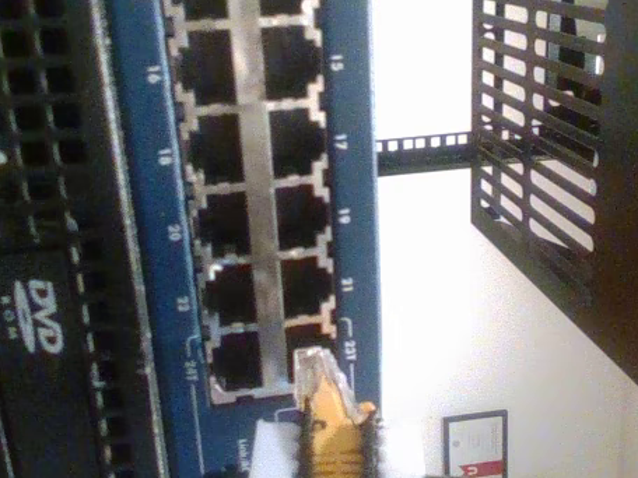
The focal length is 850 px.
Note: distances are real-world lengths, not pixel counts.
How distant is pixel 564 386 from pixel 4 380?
3242mm

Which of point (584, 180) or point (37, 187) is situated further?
point (584, 180)

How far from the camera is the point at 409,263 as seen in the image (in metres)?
2.960

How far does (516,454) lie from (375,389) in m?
3.222

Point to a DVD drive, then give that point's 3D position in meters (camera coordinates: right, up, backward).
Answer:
[35, 343], at (-0.047, -0.017, -0.143)

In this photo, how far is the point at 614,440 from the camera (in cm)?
327.4

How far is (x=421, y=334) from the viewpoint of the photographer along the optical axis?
3040mm

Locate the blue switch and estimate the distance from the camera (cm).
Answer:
[244,176], 15.0 cm

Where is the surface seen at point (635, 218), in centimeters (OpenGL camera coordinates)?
(13.6, 0.9, -36.3)

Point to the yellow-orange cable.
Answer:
[333,464]

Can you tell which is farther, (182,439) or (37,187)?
(182,439)

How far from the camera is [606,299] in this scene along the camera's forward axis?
1.301 ft

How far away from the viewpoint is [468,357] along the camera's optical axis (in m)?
3.082

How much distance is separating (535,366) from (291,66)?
3.143 metres

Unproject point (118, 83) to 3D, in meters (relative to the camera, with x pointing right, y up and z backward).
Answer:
(-0.033, 0.025, -0.141)

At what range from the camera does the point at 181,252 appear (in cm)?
15.2

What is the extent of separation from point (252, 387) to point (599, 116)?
277mm

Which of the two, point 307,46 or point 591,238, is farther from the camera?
point 591,238

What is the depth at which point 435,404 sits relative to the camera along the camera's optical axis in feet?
10.230

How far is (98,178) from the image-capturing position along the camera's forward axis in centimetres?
13.8
